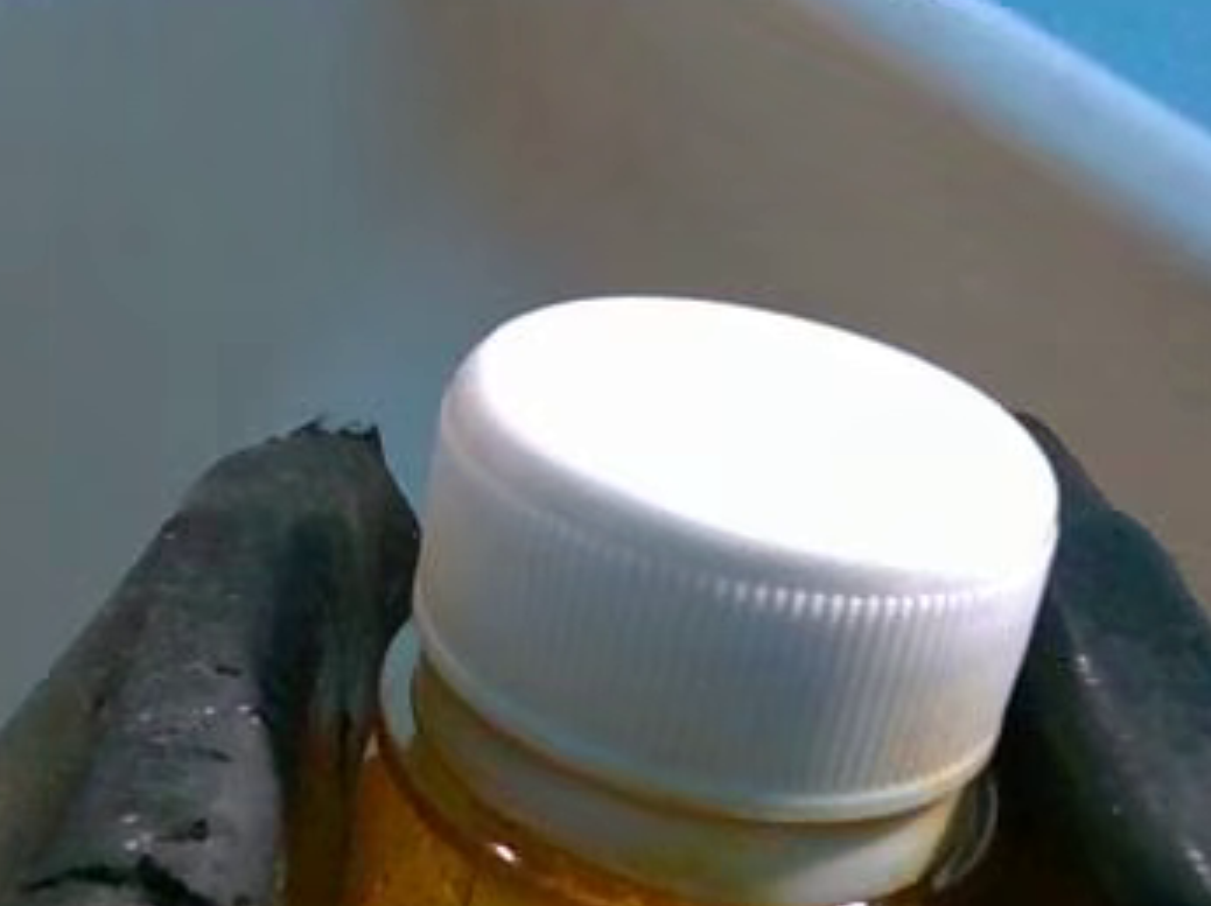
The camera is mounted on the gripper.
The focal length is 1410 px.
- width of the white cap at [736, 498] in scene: 2.8 centimetres
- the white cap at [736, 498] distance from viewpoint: 6.2 centimetres
